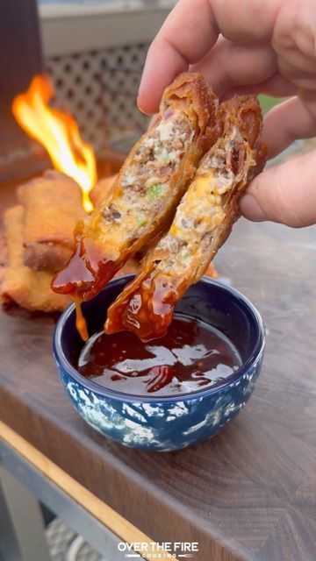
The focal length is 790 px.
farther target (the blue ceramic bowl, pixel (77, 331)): Pixel (77, 331)
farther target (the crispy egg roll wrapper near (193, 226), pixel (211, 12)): Pixel (211, 12)
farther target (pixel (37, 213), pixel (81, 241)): Pixel (37, 213)
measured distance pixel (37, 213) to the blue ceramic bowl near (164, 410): 21.6 centimetres
